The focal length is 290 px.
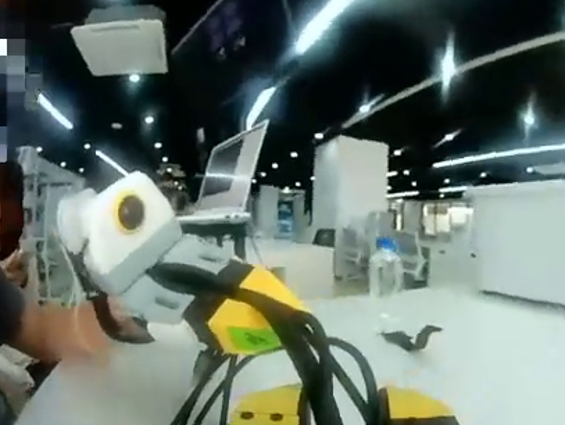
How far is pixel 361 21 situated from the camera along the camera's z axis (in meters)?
2.407

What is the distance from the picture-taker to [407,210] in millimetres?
4813

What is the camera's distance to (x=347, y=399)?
22.4cm

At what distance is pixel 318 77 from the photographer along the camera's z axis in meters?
3.558

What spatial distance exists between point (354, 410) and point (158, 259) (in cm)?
20.2

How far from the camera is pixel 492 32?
1.918 meters

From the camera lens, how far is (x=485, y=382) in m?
0.205

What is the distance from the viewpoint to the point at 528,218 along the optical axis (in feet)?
1.529

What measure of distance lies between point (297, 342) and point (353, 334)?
0.311 metres

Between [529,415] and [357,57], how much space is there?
356.1cm

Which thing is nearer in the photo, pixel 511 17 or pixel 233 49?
pixel 233 49

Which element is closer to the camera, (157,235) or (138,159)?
(157,235)

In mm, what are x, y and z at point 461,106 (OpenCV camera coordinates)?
(2455, -1630, 3477)

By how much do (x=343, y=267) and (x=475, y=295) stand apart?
13.099 ft

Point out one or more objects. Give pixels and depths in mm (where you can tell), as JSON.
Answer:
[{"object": "clear bottle", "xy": [382, 275]}, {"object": "desktop", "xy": [562, 397], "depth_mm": 132}, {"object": "open laptop", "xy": [229, 175], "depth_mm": 814}, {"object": "cable", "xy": [329, 377]}]

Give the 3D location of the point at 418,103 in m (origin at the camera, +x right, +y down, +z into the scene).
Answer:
(1.888, -1.661, 3.776)

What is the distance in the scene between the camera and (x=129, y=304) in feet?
0.578

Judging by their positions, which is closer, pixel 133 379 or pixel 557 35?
pixel 133 379
